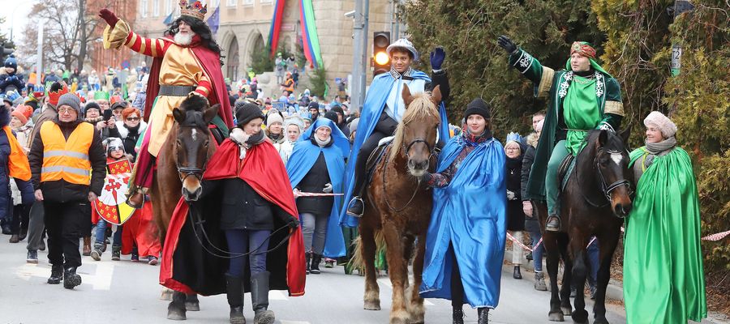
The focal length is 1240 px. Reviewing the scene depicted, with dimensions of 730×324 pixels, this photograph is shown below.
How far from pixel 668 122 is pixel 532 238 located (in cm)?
550

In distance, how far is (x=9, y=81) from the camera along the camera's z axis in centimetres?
2589

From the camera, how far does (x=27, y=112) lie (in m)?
21.1

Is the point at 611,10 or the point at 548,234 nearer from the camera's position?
the point at 548,234

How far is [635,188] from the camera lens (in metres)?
10.4

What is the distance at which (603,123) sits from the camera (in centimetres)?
1109

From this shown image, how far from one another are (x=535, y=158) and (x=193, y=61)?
11.0ft

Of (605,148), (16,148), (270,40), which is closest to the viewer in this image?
(605,148)

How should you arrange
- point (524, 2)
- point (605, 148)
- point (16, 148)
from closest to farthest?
point (605, 148) < point (16, 148) < point (524, 2)

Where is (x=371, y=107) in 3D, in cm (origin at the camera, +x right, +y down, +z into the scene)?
(6, -52, 1187)

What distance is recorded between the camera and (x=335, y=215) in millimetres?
16031

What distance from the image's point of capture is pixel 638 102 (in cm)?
1554

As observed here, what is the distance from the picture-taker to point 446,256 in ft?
34.5

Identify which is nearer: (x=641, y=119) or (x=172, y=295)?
(x=172, y=295)

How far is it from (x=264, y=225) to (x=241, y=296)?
2.09 ft

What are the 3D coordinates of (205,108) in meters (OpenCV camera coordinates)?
(-1.36, -0.46, 10.60)

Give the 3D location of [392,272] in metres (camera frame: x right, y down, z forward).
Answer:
(0.24, 0.96, 10.80)

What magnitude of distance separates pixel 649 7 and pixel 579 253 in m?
4.92

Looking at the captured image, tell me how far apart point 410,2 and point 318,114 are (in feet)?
11.1

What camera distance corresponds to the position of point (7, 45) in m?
32.0

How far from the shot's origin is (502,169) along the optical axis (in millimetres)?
10508

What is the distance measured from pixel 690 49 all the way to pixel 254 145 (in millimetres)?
5046

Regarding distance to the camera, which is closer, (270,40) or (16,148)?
(16,148)
